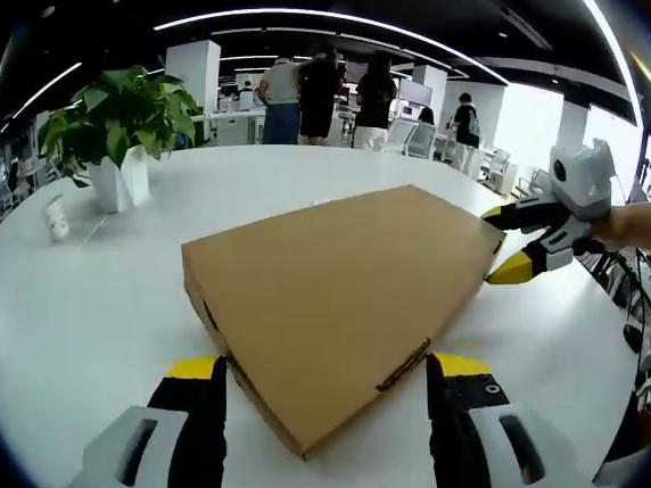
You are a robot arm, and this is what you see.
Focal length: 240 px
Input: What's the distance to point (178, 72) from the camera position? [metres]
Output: 3.31 m
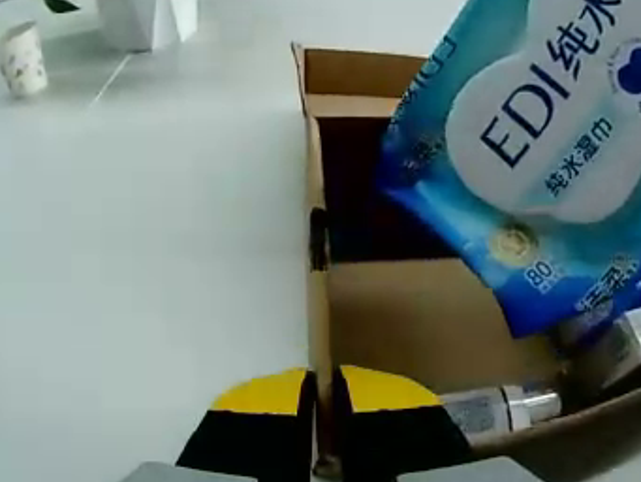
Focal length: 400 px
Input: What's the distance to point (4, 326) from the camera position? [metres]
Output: 0.20 m
